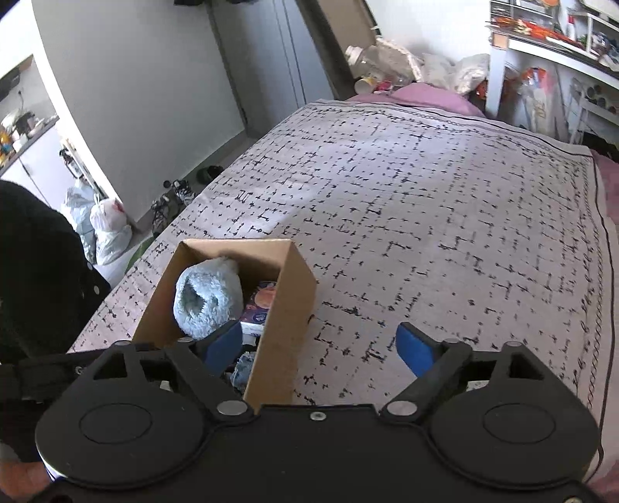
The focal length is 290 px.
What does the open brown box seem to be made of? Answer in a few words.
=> Brown cardboard
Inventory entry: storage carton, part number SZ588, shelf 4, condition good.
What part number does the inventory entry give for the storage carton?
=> The part number given is SZ588.
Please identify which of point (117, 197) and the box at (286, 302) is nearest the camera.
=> The box at (286, 302).
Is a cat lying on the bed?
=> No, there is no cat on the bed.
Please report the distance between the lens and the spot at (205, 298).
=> About 28.7 centimetres.
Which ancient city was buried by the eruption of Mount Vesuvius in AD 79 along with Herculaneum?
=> Pompeii was buried along with Herculaneum.
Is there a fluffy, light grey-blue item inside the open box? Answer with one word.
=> Yes
